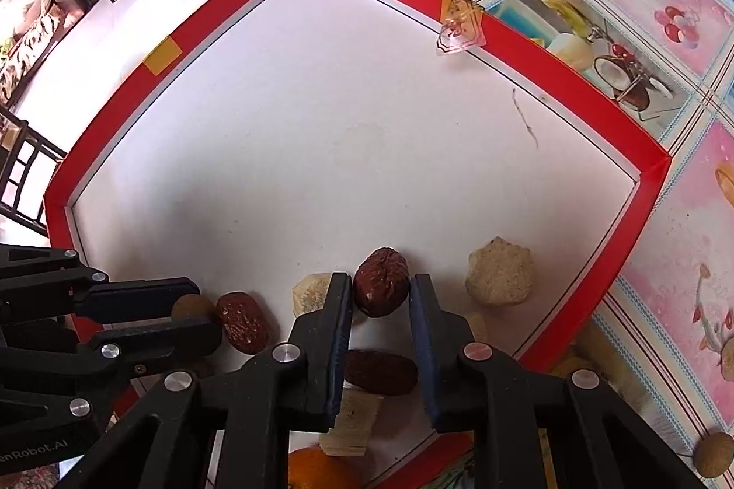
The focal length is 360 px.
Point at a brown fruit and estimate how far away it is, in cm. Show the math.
Location: (382, 279)
Edges: (358, 306), (405, 260)
Apparent size = √((405 − 358)² + (306 − 260)²) = 66 px
Actual size ≈ 2.3 cm
Distance = focal length × actual size / apparent size = 360 × 2.3 / 66 = 12.5 cm
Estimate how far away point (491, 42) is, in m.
0.159
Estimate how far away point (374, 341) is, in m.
0.134
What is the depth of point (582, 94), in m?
0.137
